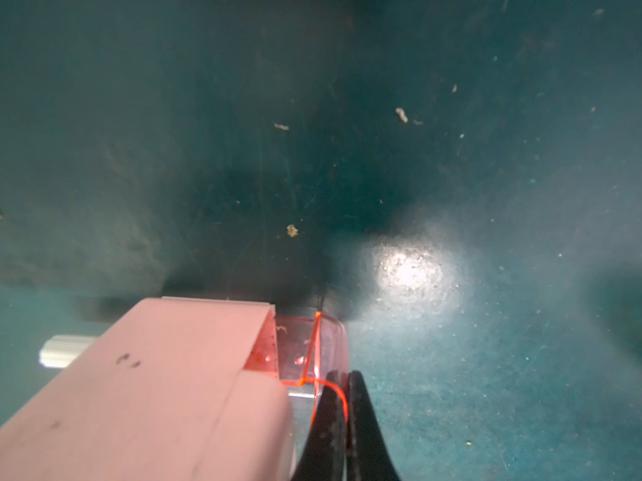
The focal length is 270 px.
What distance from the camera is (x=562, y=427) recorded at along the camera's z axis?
12.9 cm

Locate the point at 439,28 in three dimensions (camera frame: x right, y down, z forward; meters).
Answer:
(0.031, -0.052, 0.069)

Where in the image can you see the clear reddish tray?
(299, 346)

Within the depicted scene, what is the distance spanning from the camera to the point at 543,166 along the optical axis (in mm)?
81

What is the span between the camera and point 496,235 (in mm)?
91

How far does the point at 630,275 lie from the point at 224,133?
0.150m

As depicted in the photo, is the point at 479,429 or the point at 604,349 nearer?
the point at 604,349

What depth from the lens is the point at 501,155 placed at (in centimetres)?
8.0

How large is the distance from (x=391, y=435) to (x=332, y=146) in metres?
0.141

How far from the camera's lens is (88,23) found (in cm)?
7.8

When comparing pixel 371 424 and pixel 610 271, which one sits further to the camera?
pixel 610 271

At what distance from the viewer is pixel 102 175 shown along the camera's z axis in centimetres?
9.5

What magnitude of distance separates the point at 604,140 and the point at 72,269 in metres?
0.192

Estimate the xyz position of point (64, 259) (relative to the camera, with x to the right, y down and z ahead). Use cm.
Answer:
(-10.1, 0.7, 11.2)

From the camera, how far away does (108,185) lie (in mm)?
97

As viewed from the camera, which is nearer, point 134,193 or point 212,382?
point 212,382

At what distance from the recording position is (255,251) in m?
0.102

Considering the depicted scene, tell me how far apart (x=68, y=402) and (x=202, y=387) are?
3.2cm
